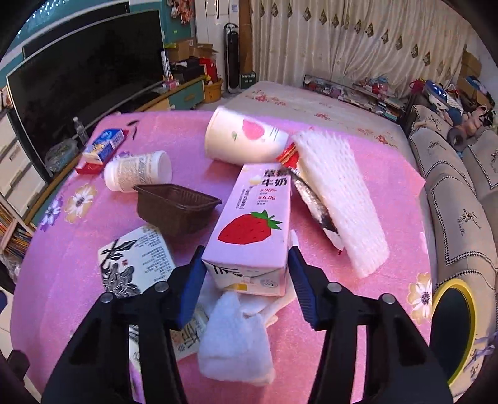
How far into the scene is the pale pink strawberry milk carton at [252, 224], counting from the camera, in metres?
approx. 0.118 metres

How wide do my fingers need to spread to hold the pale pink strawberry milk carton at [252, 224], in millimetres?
approx. 46 millimetres

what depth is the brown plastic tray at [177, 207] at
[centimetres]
approx. 13.6 centimetres

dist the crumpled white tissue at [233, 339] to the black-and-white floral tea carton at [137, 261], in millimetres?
approx. 98 millimetres

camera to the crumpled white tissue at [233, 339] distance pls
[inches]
approx. 3.3 inches

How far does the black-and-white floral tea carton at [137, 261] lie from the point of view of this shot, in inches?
approx. 5.2 inches

